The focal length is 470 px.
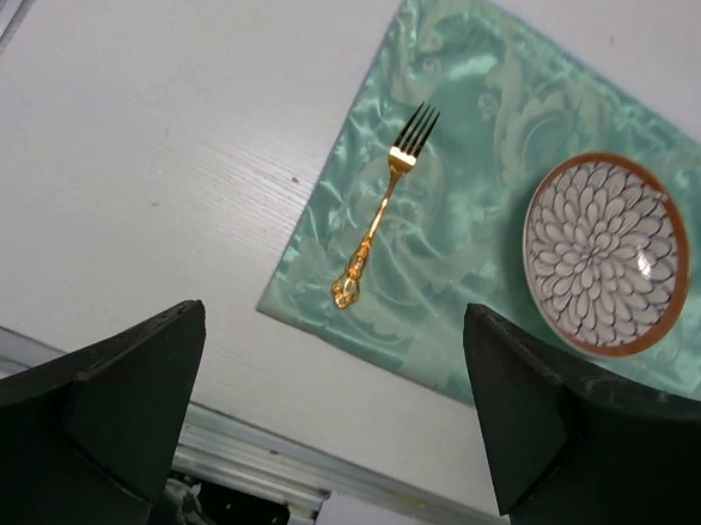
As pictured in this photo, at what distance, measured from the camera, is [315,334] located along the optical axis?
0.413 metres

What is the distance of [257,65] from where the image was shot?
41.9 cm

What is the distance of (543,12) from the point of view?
50.9 cm

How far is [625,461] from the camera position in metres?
0.061

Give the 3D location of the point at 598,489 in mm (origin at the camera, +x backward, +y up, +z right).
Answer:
(-69, -33, 36)

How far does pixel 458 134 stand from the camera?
466 mm

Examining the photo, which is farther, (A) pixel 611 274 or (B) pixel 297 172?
(A) pixel 611 274

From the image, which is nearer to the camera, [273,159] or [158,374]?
[158,374]

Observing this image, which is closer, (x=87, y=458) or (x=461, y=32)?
(x=87, y=458)

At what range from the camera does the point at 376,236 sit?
1.417 ft

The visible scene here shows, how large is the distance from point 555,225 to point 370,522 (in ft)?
1.102

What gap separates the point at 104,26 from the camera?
0.388m

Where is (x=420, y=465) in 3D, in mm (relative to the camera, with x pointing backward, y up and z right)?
(-431, -187, 64)

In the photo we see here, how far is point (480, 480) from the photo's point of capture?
44.5 cm

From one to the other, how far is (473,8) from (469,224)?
225 millimetres

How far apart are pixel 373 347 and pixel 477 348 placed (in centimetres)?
29.5

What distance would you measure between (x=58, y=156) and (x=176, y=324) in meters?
0.325

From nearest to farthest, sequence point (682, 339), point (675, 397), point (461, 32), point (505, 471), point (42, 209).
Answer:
point (675, 397) → point (505, 471) → point (42, 209) → point (461, 32) → point (682, 339)

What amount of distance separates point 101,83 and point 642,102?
56.7 cm

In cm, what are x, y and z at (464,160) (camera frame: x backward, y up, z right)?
(-46.6, 10.1, 11.3)

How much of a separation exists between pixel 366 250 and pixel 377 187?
6.0 cm

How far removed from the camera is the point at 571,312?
0.473m

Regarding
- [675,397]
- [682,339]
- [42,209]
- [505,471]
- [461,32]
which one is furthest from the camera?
[682,339]
